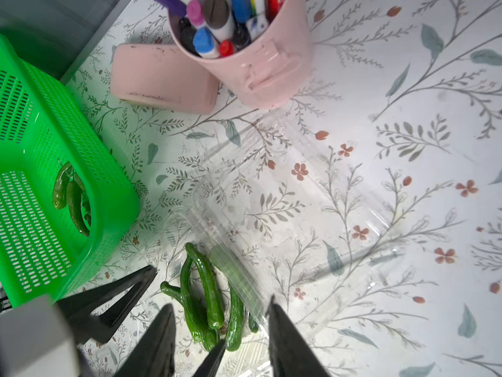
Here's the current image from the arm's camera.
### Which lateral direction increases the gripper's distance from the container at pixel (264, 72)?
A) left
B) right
A)

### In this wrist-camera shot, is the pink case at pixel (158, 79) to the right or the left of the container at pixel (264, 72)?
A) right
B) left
B)

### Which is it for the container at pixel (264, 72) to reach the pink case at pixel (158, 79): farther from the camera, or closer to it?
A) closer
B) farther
B)

